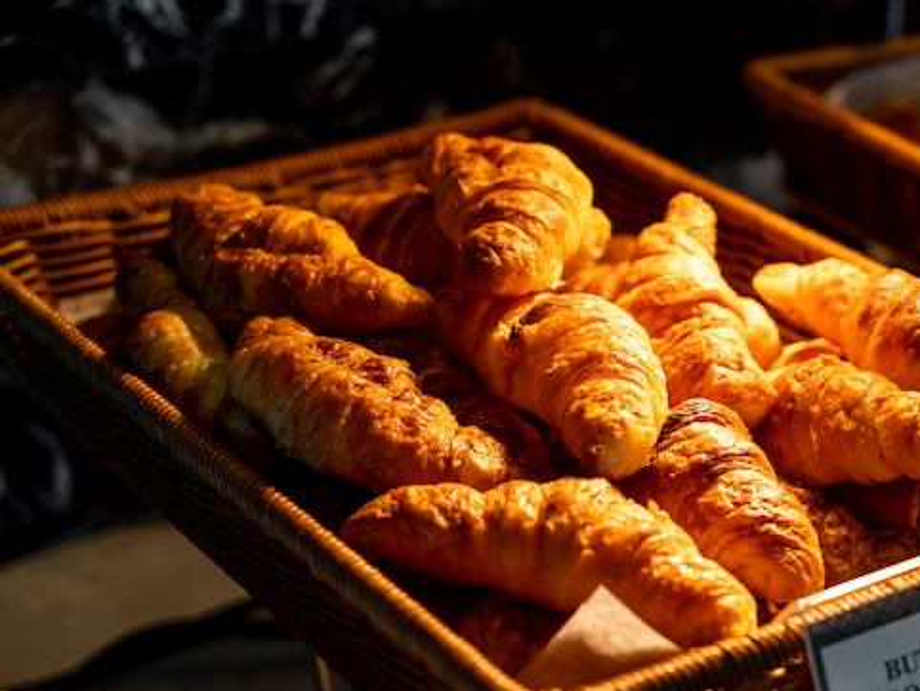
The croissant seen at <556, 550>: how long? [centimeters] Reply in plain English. 13.0 centimeters end to end.
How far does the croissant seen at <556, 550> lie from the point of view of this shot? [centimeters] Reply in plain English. The croissant seen at <556, 550> sits about 73.8 centimeters away.
